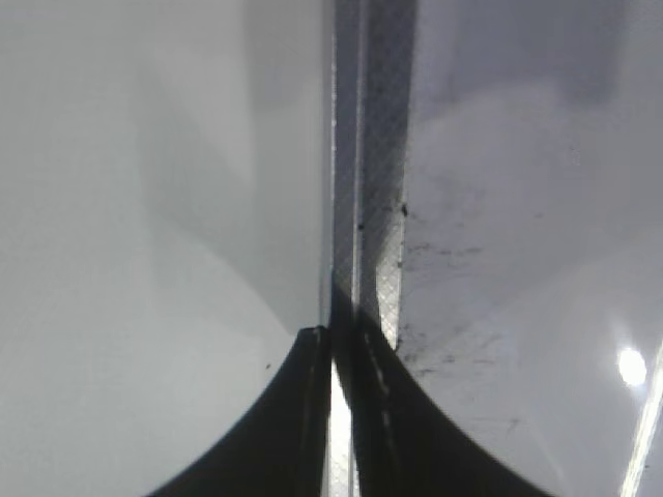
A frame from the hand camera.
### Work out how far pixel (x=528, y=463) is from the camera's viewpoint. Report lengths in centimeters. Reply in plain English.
The depth of pixel (x=528, y=463) is 14.5 cm.

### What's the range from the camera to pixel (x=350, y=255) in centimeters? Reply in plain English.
By my estimate, pixel (x=350, y=255) is 11.8 cm from the camera.

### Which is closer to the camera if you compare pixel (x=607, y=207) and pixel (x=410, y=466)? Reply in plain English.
Pixel (x=607, y=207) and pixel (x=410, y=466) differ in depth, and the closer of them is pixel (x=410, y=466).

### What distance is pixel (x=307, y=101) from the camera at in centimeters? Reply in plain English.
From the viewpoint of this photo, pixel (x=307, y=101) is 10.8 cm away.

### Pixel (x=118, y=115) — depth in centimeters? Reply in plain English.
The distance from the camera to pixel (x=118, y=115) is 10.7 cm.

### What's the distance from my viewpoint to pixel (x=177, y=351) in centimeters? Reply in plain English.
Pixel (x=177, y=351) lies at roughly 12.7 cm from the camera.

